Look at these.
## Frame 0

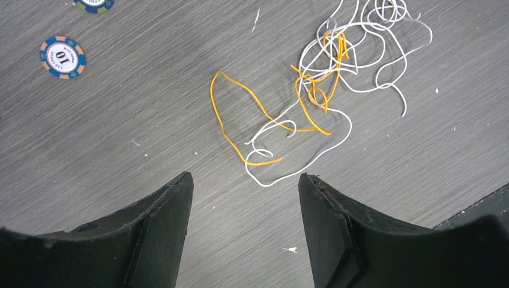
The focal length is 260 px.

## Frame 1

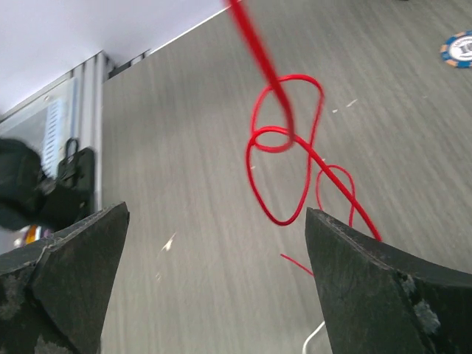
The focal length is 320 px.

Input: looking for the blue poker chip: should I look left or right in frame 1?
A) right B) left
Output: A
